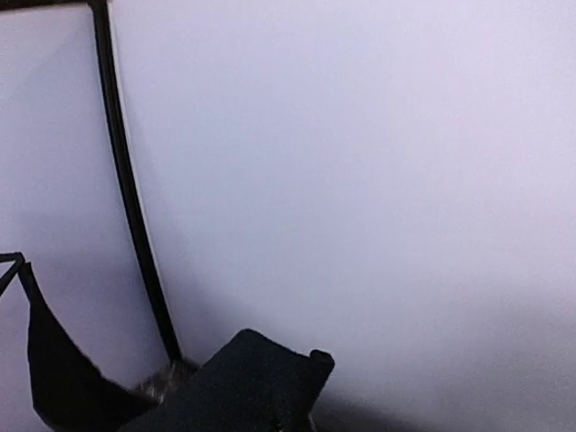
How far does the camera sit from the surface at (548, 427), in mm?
359 mm

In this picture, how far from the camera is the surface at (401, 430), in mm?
521 mm

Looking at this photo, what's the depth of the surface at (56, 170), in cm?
72.5 cm

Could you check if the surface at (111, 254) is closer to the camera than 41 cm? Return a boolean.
false

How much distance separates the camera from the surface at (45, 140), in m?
0.698 m

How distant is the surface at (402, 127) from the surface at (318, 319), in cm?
32.1 cm

